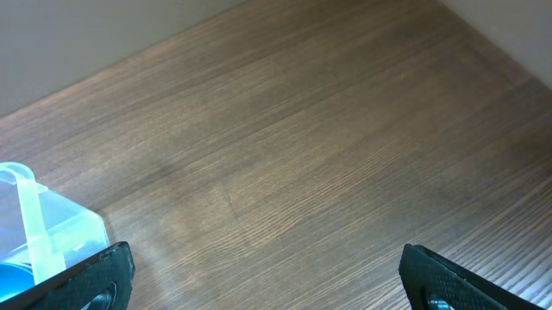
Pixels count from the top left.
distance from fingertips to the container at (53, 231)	26.5 centimetres
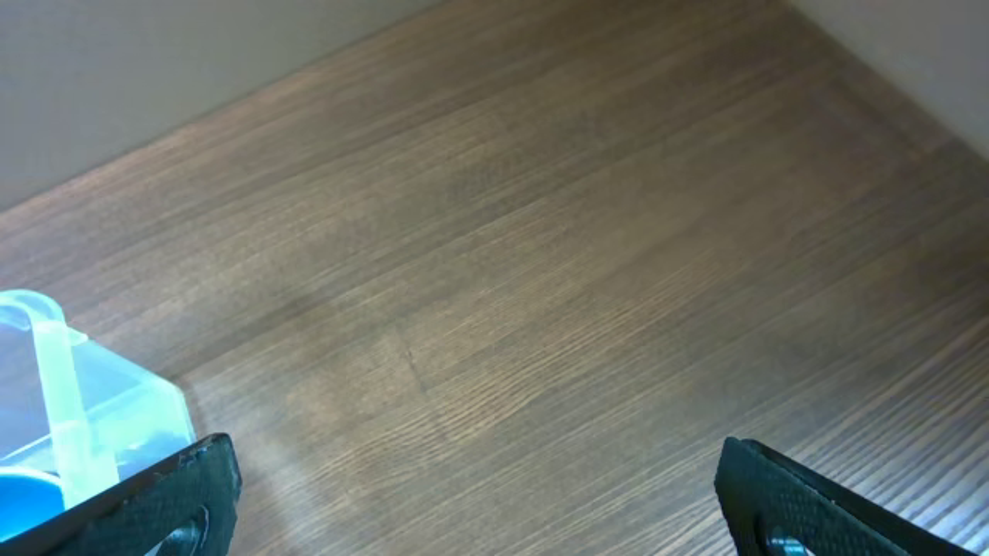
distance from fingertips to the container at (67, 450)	23.4 centimetres
